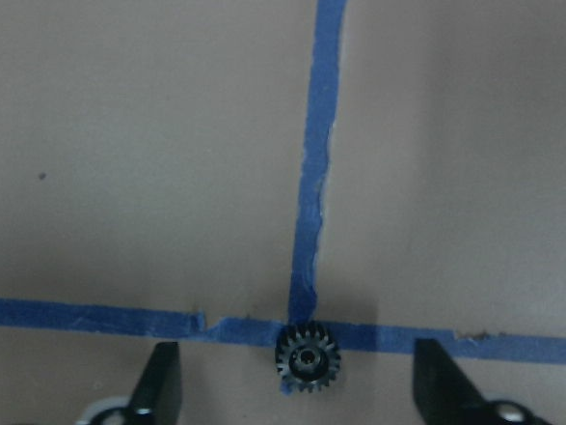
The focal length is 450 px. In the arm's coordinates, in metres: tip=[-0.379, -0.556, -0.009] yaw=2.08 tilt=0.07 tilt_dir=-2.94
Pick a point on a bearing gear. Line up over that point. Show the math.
Bearing gear: pixel (308, 357)
Where the gripper would land: (294, 355)
Error right in the picture ≈ 0.003 m
Error up in the picture ≈ 0.002 m
Picture right, in the arm's axes = (cos(yaw), sin(yaw)) = (cos(2.08), sin(2.08)) = (-0.487, 0.873)
Picture up, in the arm's axes = (-sin(yaw), cos(yaw)) = (-0.873, -0.487)
Move = error right × picture right + error up × picture up = 0.003 × (-0.487, 0.873) + 0.002 × (-0.873, -0.487) = (-0.003, 0.002) m
New position = tip + move = (-0.379, -0.556) + (-0.003, 0.002) = (-0.382, -0.554) m
Length of the move = √((-0.003)² + 0.002²) = 0.004 m
Already lined up (within 0.02 m)? 0.004 < 0.02, so yes
